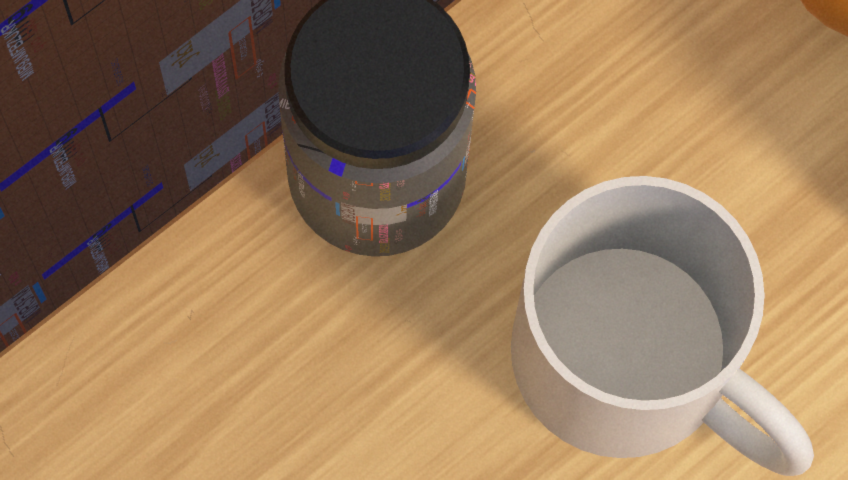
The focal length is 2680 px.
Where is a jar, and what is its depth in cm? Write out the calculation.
Position in the image: (377, 122)
Opposite edges: (282, 128), (471, 128)
Span in the image = 471 - 282 = 189 px
Actual span ≈ 5.9 cm
Distance = focal length × actual span / span in the image = 2680 × 5.9 / 189 = 83.7 cm
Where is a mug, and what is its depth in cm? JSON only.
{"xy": [647, 327], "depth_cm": 92.0}
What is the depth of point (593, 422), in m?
0.865
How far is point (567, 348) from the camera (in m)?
0.918
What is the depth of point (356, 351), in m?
0.921
